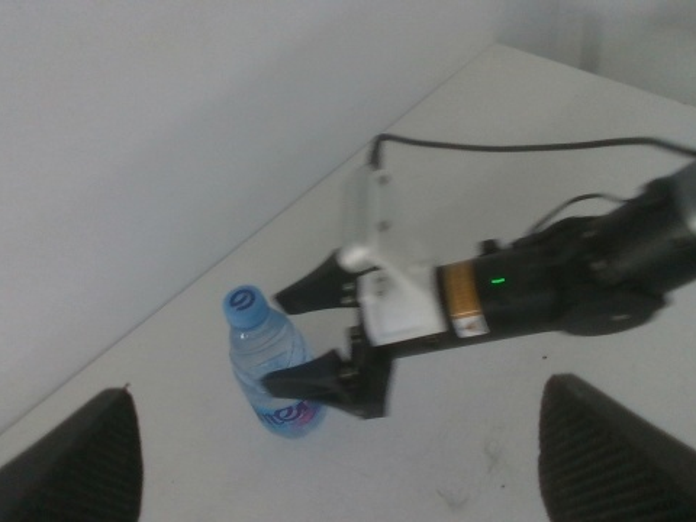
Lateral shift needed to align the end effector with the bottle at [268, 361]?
left: 0.042 m
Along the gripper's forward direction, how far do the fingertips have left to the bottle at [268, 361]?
0.331 m
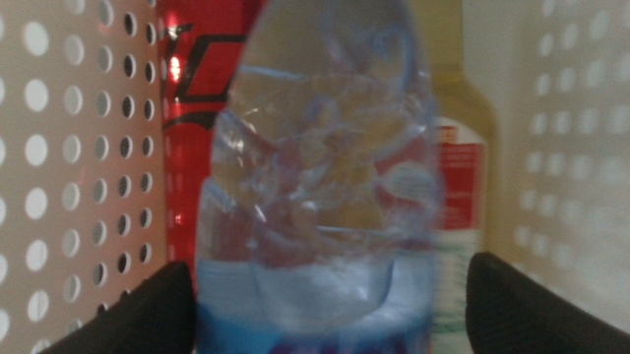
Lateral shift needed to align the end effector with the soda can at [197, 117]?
left: 0.052 m
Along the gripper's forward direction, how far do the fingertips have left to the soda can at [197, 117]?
0.080 m
